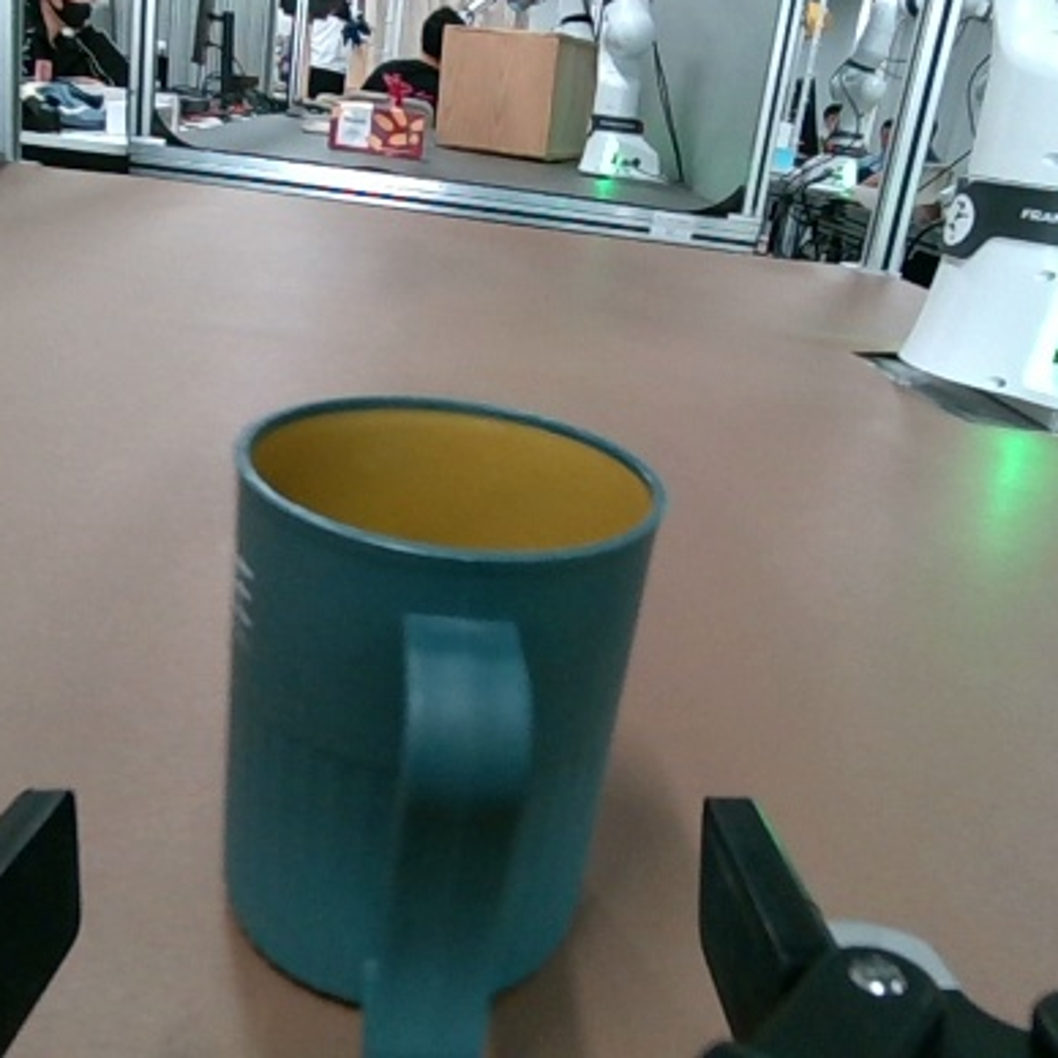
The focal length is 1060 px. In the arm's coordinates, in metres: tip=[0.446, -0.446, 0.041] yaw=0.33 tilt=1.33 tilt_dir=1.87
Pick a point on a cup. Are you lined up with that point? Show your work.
Cup: at (443, 552)
Spot straight below the gripper: (394, 814)
Error right in the image ≈ 0.003 m
Error up in the image ≈ 0.012 m
Image right, in the arm's axes = (cos(yaw), sin(yaw)) = (cos(0.33), sin(0.33)) = (0.946, 0.324)
Image up, in the arm's axes = (-sin(yaw), cos(yaw)) = (-0.324, 0.946)
Move = error right × image right + error up × image up = 0.003 × (0.946, 0.324) + 0.012 × (-0.324, 0.946) = (-0.001, 0.012) m
Target = tip + move = (0.446, -0.446) + (-0.001, 0.012) = (0.445, -0.434) m
Length of the move = √((-0.001)² + 0.012²) = 0.012 m
Lined up (within 0.02 m)? 0.012 < 0.02, so yes
